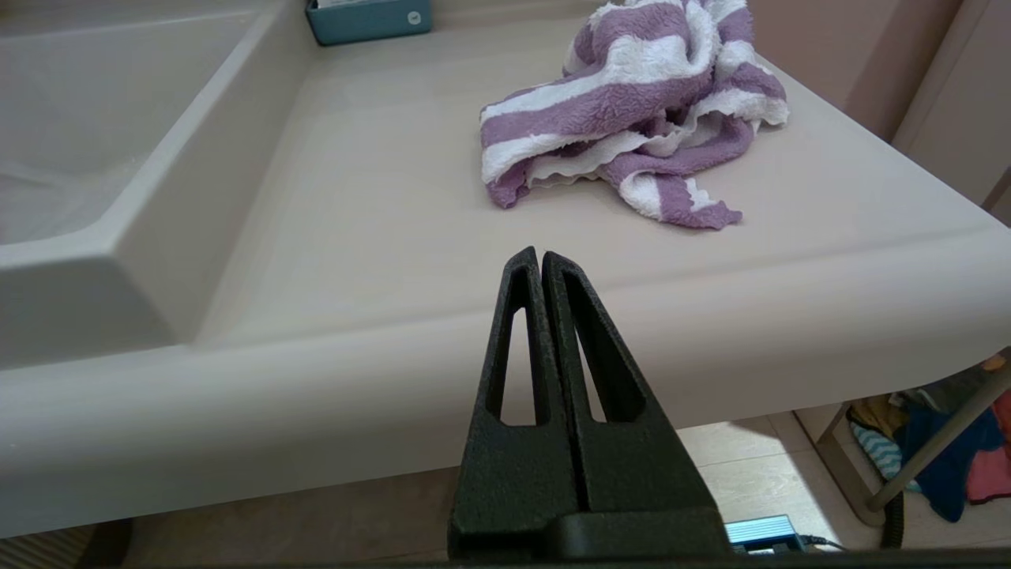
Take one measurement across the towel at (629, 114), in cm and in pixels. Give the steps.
Physical size ≈ 18.4 cm
Edges: (481, 114), (788, 114)
Size in the image = 788 − 481 = 307 px
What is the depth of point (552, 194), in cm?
27.8
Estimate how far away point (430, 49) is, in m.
0.429
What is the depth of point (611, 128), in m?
0.262
